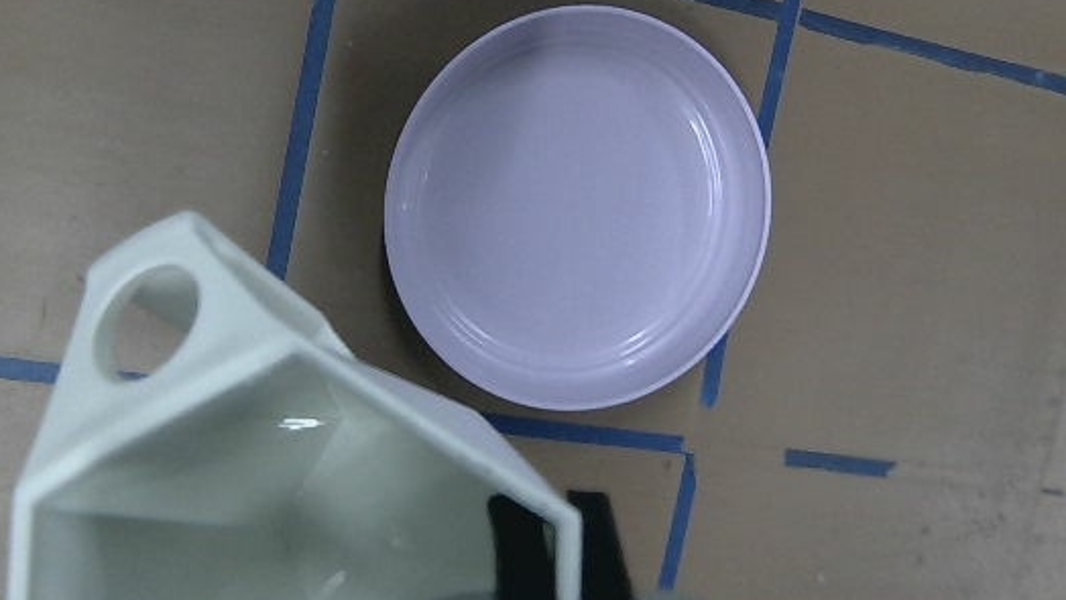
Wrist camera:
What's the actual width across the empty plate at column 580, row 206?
The real width of the empty plate at column 580, row 206 is roughly 0.198 m.
